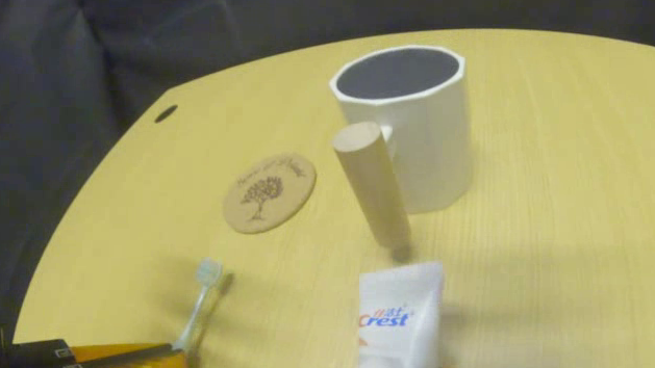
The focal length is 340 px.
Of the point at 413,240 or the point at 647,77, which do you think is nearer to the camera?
the point at 413,240

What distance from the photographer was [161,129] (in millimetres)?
535

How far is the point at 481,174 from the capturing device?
0.220 metres

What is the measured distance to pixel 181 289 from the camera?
0.836 ft

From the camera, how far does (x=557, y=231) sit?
0.165 meters

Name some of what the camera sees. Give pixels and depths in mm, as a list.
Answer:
- white cup (408,123): 160 mm
- thick wooden handle (372,185): 144 mm
- toothbrush (193,320): 218 mm
- white toothpaste tube (398,346): 96 mm

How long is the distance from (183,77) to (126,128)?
24.5cm

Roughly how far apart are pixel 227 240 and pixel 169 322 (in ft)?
0.314

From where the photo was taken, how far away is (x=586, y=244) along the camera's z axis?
5.93 inches

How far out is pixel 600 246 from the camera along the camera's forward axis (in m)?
0.145

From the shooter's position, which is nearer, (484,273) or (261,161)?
(484,273)

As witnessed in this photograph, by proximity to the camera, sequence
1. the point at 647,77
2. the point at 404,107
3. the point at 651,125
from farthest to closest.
the point at 647,77 > the point at 651,125 > the point at 404,107

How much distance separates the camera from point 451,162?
18.5cm

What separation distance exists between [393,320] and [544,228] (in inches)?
5.25

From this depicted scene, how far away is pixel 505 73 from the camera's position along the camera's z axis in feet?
0.994

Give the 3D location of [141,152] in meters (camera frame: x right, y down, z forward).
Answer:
(-0.323, -0.076, 0.506)

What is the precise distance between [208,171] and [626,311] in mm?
398

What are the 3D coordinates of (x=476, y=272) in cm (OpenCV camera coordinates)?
(8.5, 5.7, 17.0)
